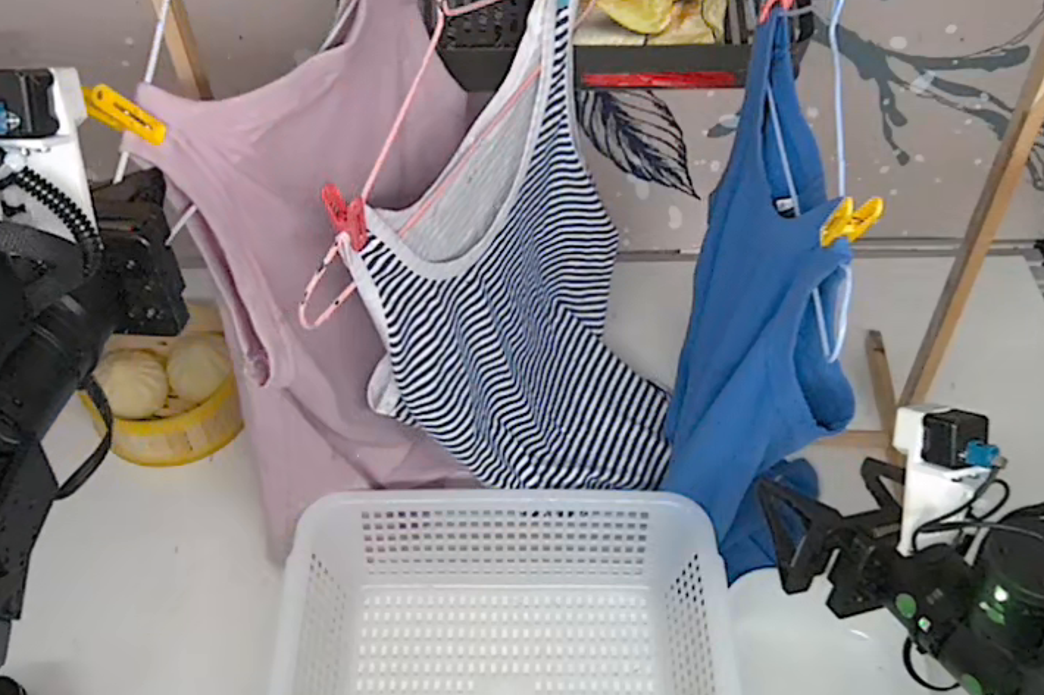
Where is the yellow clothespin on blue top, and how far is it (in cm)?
(850, 222), 63.6 cm
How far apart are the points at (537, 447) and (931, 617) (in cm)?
40.4
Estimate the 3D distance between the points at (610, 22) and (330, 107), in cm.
26.4
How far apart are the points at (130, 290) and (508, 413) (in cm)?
44.6
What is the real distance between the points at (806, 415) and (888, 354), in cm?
39.8
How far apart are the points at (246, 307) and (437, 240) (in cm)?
17.5
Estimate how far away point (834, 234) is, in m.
0.648
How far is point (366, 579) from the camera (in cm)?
96.4
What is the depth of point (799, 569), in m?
0.687
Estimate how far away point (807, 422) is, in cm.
78.2
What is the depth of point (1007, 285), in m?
1.209
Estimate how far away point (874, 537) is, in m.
0.665
